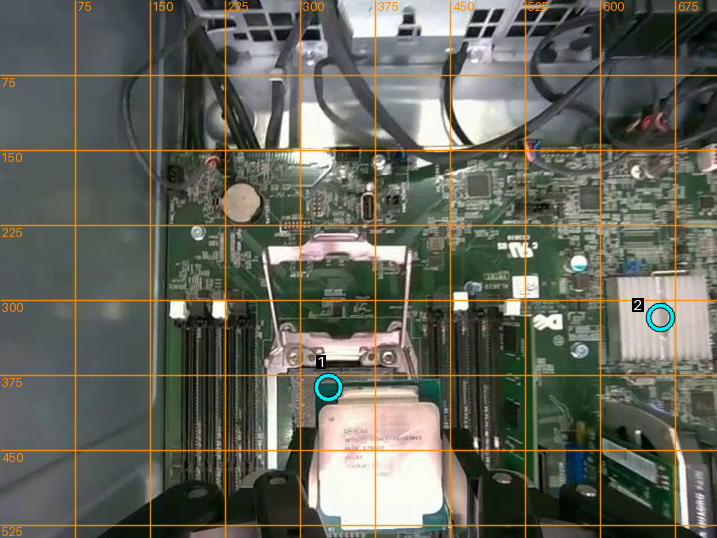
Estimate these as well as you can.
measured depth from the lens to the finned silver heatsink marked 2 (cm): 21.3
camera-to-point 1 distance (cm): 16.0
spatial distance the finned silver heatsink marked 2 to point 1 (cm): 16.7
